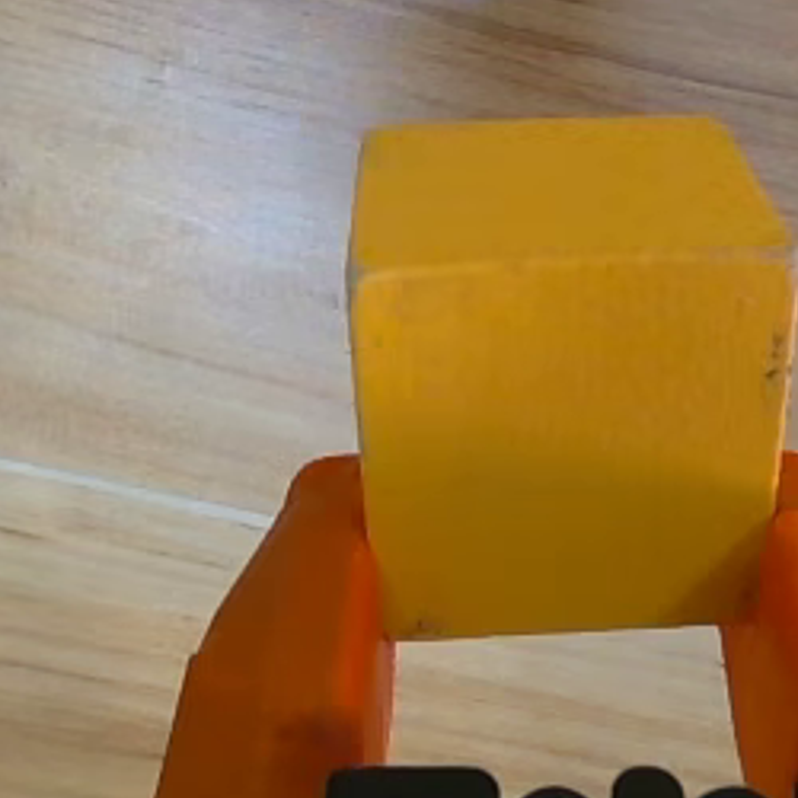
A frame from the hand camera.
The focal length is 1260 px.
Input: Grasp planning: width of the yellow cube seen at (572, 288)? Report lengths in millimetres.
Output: Somewhere near 40mm.
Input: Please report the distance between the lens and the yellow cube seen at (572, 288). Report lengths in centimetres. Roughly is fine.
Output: About 11cm.
